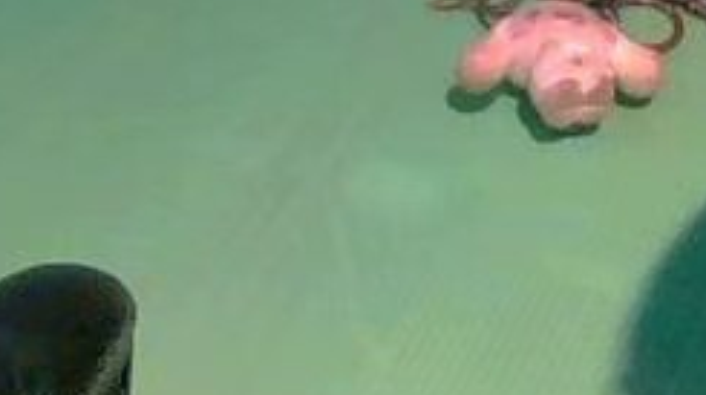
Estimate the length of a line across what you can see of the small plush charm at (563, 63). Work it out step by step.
Real size ≈ 4.5 cm
Opposite edges: (489, 32), (643, 97)
Size in pixels = √((643 − 489)² + (97 − 32)²) = 167 px
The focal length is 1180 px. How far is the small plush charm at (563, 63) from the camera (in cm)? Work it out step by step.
Depth = focal length × real size ÷ size in pixels = 1180 × 4.5 ÷ 167 = 31.8 cm
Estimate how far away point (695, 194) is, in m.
0.299
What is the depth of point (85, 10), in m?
0.352
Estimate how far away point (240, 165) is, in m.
0.313
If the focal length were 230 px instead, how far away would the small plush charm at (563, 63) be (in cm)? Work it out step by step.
Depth = focal length × real size ÷ size in pixels = 230 × 4.5 ÷ 167 = 6.2 cm
